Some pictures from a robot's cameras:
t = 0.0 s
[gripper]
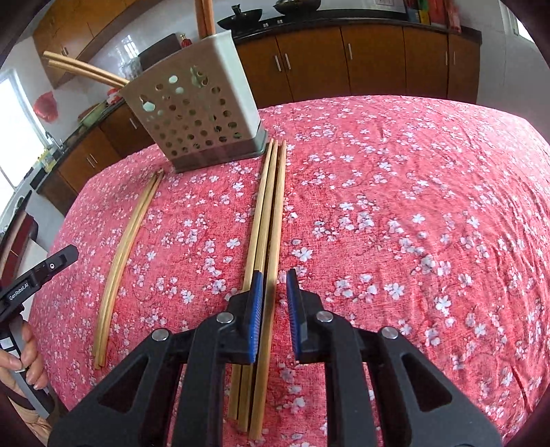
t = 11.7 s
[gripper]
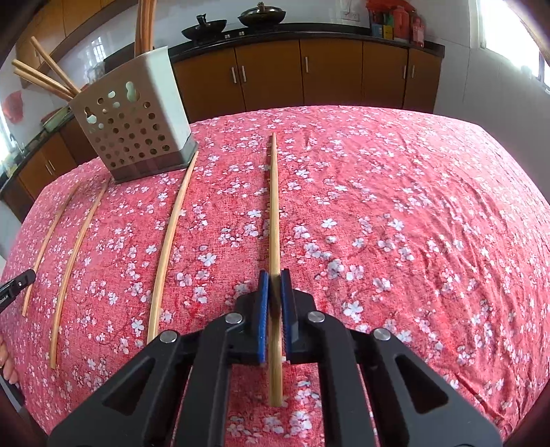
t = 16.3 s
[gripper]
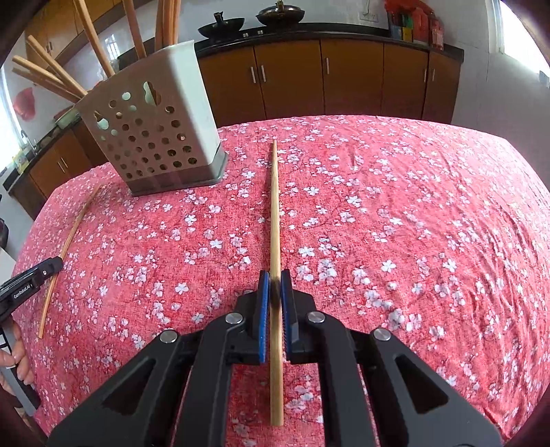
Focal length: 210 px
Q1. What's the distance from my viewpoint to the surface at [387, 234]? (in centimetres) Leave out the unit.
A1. 14.4

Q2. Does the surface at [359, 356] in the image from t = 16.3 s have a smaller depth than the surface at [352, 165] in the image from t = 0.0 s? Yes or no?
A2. yes

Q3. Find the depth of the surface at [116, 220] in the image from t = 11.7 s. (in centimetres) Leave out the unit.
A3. 18.5

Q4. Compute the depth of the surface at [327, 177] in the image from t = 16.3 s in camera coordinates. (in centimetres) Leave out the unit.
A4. 19.4

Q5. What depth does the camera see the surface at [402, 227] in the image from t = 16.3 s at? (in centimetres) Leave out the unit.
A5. 14.6

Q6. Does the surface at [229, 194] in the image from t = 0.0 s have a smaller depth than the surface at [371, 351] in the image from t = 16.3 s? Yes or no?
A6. no

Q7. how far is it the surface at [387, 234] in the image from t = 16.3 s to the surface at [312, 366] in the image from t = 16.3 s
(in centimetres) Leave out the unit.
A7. 10.7

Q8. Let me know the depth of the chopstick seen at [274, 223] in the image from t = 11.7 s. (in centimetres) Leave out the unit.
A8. 15.6

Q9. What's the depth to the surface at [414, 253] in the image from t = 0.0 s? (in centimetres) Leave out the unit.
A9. 12.0

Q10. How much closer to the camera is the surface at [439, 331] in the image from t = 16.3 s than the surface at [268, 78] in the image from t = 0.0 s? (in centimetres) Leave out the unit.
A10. 96.5

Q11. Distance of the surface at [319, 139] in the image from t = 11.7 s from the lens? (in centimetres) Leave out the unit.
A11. 23.6

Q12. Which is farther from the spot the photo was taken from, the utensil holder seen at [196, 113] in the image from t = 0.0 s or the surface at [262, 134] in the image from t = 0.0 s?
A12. surface at [262, 134] in the image from t = 0.0 s

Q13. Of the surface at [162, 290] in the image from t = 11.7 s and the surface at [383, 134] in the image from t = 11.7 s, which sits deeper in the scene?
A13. surface at [383, 134] in the image from t = 11.7 s

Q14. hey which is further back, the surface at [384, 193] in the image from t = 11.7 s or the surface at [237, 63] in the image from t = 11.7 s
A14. surface at [237, 63] in the image from t = 11.7 s

